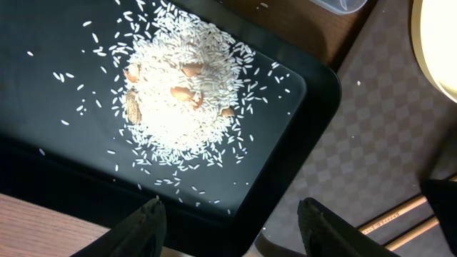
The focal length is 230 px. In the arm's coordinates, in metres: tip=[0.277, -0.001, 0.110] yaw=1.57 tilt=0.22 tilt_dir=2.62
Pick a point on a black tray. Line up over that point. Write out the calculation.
Black tray: pixel (67, 185)
Spot straight below the gripper: (215, 133)
Gap right in the picture ≈ -0.125 m
Gap up in the picture ≈ -0.041 m
Picture right, in the arm's axes = (cos(yaw), sin(yaw)) = (cos(1.57), sin(1.57)) = (0.001, 1.000)
Picture up, in the arm's axes = (-sin(yaw), cos(yaw)) = (-1.000, 0.001)
Move = gap right * picture right + gap up * picture up = -0.125 * (0.001, 1.000) + (-0.041) * (-1.000, 0.001) = (0.041, -0.125) m
New position = tip + move = (0.277, -0.001) + (0.041, -0.125) = (0.318, -0.126) m
Length of the move = sqrt(0.041^2 + (-0.125)^2) = 0.132 m
Lined up before the move (within 0.02 m)? 0.132 >= 0.02, so no
